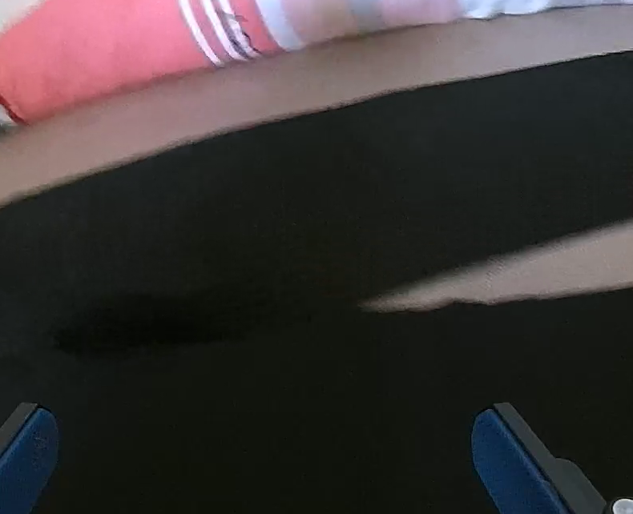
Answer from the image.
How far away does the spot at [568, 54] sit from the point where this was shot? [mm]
389 millimeters from the camera.

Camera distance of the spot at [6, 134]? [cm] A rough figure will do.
The depth is 56 centimeters.

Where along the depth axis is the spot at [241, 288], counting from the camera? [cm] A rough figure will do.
30 centimeters.

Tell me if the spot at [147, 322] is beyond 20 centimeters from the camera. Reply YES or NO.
YES

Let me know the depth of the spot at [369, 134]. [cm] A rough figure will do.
The spot at [369, 134] sits about 37 centimeters away.

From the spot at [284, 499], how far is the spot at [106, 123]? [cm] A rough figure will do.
Just about 45 centimeters.

